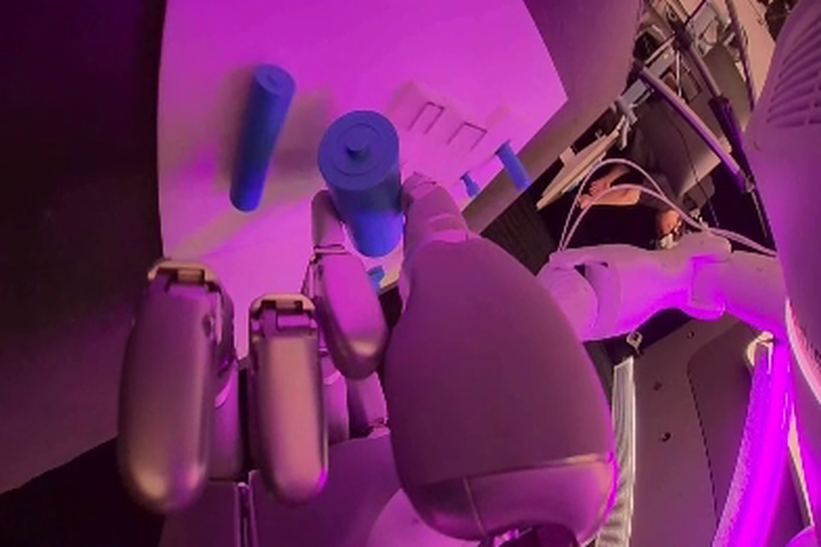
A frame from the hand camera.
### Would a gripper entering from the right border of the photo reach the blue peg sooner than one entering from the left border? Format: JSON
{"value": "no"}

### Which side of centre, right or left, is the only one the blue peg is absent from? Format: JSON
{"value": "right"}

